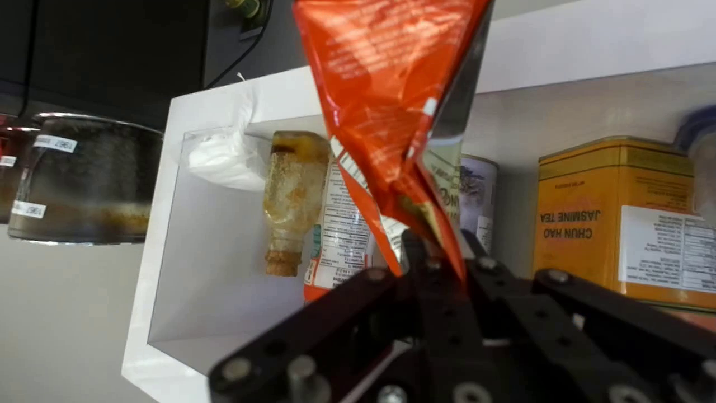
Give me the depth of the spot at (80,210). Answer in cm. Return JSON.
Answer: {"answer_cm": 40}
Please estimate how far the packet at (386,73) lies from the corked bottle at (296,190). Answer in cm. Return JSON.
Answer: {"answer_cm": 22}
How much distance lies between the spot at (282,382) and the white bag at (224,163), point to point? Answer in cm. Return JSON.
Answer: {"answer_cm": 30}
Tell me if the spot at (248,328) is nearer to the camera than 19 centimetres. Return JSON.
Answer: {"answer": false}
